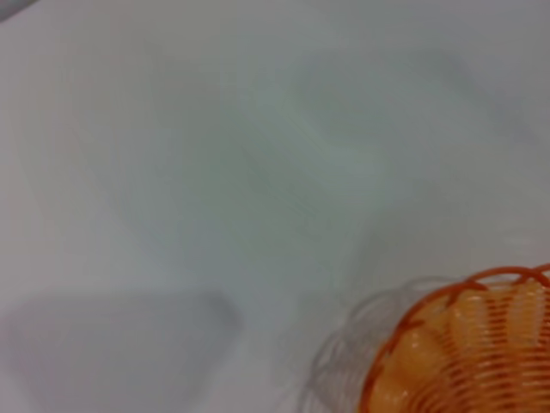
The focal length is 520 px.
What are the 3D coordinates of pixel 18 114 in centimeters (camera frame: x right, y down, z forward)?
(-13.3, -5.1, 28.2)

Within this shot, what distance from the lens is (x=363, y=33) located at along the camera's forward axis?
0.331m

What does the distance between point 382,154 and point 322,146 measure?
0.035m

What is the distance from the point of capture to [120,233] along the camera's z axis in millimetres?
263

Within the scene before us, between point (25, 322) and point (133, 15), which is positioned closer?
point (25, 322)

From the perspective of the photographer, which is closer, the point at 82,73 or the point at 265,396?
the point at 265,396

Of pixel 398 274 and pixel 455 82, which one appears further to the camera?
pixel 455 82

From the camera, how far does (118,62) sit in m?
0.302

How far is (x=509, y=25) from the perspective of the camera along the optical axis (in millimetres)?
349

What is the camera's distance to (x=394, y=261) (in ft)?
0.898

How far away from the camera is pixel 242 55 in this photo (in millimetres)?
314

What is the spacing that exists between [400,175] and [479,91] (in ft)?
0.268

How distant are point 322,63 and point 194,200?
11.9 cm

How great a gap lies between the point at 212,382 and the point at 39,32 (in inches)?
8.61

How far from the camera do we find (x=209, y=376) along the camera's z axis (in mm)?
241

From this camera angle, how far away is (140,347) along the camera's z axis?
242 millimetres

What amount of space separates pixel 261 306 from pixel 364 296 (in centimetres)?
5.3

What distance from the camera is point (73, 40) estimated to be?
0.997 feet

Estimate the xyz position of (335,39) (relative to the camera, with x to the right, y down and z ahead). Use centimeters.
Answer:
(4.1, -10.5, 32.7)

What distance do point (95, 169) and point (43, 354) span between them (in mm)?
94

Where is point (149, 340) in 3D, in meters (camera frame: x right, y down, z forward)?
(-0.056, 0.061, 0.244)
